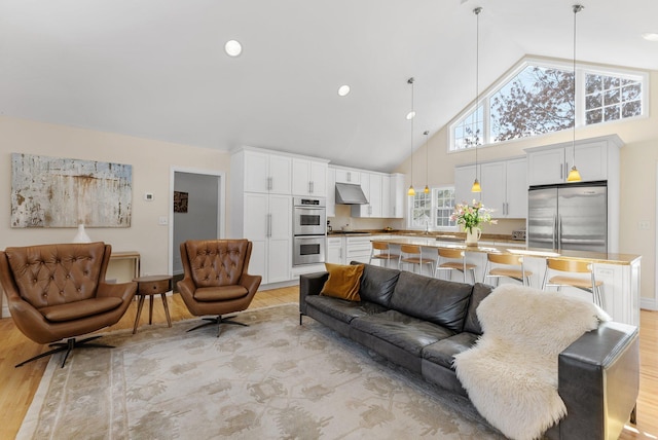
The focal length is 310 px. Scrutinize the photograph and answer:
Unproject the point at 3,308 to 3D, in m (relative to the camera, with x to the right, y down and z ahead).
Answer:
(-4.02, 1.10, 3.87)

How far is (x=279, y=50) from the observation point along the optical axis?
3986 millimetres

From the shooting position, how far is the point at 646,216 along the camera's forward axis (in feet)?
14.4

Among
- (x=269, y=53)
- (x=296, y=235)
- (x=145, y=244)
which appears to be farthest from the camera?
(x=296, y=235)

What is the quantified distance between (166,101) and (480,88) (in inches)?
220

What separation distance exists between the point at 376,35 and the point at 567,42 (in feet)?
8.53

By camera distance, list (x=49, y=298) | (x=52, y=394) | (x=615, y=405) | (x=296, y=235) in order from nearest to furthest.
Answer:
(x=615, y=405)
(x=52, y=394)
(x=49, y=298)
(x=296, y=235)

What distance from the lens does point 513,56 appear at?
5.53 metres

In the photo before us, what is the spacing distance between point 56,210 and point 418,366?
15.7 feet

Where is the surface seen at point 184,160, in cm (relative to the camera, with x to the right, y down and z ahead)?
(-237, -97, 513)

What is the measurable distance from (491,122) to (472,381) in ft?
19.1

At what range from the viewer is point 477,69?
554 cm

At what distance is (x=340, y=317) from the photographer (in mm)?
2957

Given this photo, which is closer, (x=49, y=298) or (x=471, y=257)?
(x=49, y=298)

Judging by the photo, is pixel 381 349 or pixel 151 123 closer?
pixel 381 349

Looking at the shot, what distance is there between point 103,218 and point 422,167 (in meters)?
6.31

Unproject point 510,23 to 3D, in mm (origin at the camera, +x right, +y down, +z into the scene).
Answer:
(2447, -2655, 4219)

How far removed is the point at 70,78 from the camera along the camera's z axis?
11.9 ft

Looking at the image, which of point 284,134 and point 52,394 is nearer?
point 52,394

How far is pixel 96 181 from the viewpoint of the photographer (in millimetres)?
4387

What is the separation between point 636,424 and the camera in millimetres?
1933

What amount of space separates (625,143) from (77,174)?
779 cm

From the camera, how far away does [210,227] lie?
7.50 m
